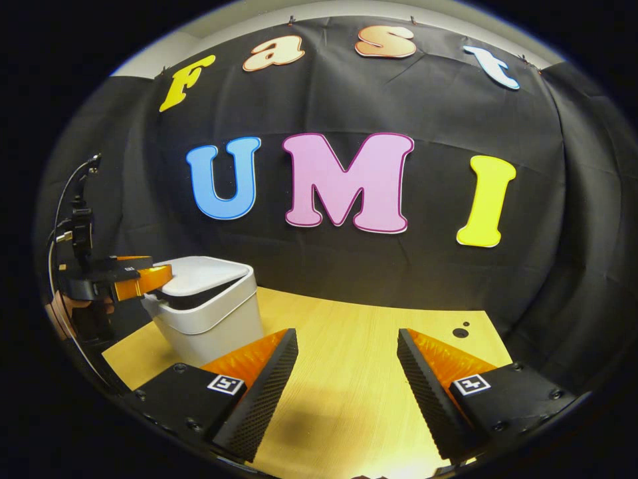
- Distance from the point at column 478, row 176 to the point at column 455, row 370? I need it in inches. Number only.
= 23.6
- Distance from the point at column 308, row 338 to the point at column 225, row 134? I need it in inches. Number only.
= 30.7
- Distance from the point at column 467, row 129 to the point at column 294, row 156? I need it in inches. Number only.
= 20.0
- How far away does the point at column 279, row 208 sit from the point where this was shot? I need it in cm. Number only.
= 63.9
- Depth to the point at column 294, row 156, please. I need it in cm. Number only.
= 55.9
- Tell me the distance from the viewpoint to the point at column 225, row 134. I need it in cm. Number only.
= 58.6
